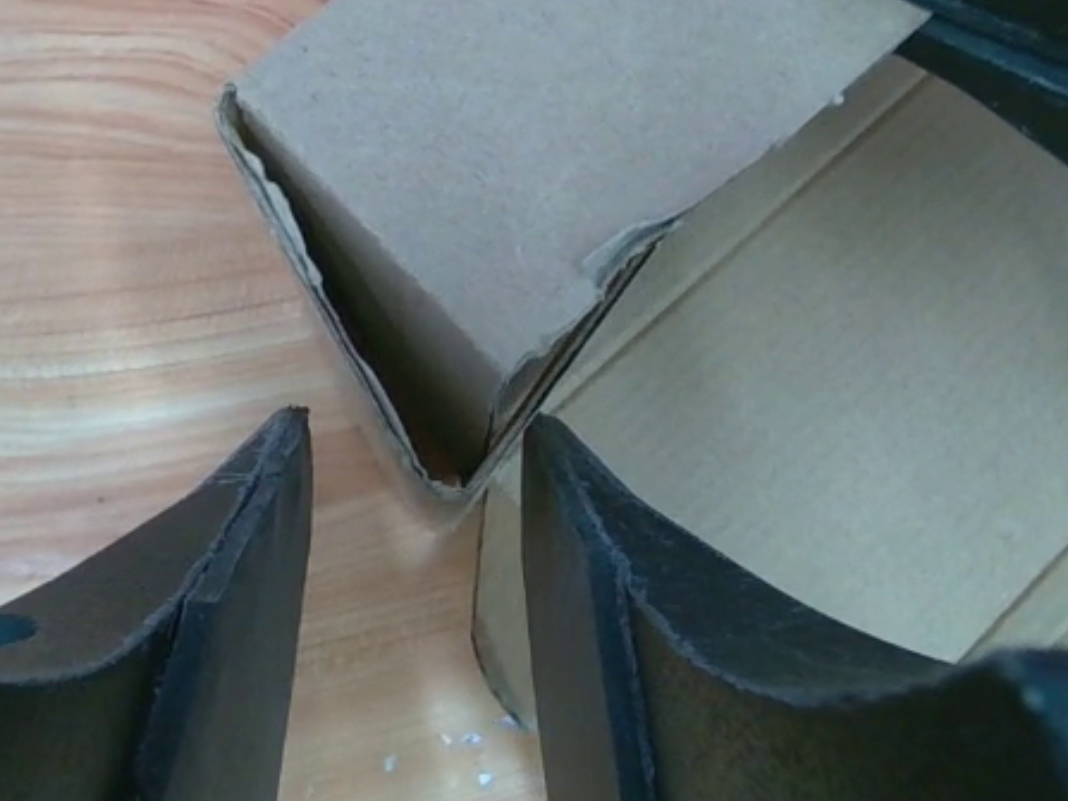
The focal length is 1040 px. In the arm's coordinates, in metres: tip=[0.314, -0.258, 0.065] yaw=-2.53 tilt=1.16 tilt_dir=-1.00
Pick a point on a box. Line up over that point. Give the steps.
Box: at (646, 213)
Where the gripper would land: (412, 434)
Gap right in the picture ≈ 0.021 m
Gap up in the picture ≈ 0.018 m
Picture right, in the arm's axes = (cos(yaw), sin(yaw)) = (cos(-2.53), sin(-2.53)) = (-0.819, -0.574)
Picture up, in the arm's axes = (-sin(yaw), cos(yaw)) = (0.574, -0.819)
Move = gap right * picture right + gap up * picture up = 0.021 * (-0.819, -0.574) + 0.018 * (0.574, -0.819) = (-0.007, -0.027) m
Target = tip + move = (0.314, -0.258) + (-0.007, -0.027) = (0.307, -0.285) m
Length of the move = sqrt((-0.007)^2 + (-0.027)^2) = 0.028 m
Lined up before moving (within 0.02 m)? 0.028 >= 0.02, so no
